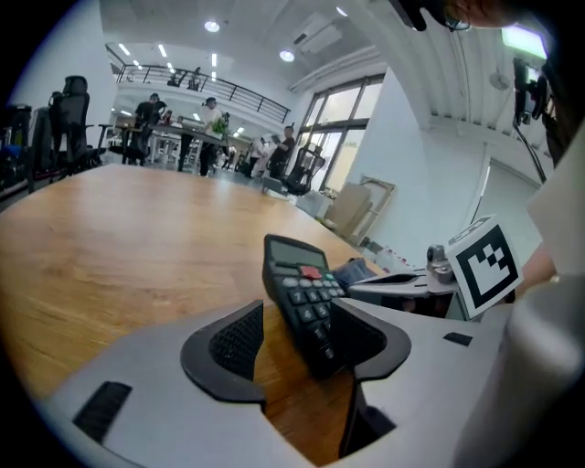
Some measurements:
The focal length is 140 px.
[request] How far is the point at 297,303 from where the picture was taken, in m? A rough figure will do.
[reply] 0.11 m
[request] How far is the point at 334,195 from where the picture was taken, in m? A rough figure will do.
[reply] 3.20 m
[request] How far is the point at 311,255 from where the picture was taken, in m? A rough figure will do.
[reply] 0.18 m
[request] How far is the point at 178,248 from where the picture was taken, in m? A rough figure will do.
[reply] 0.16 m
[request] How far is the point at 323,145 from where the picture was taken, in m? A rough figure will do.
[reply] 3.88 m
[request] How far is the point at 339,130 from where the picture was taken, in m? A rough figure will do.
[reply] 3.36 m
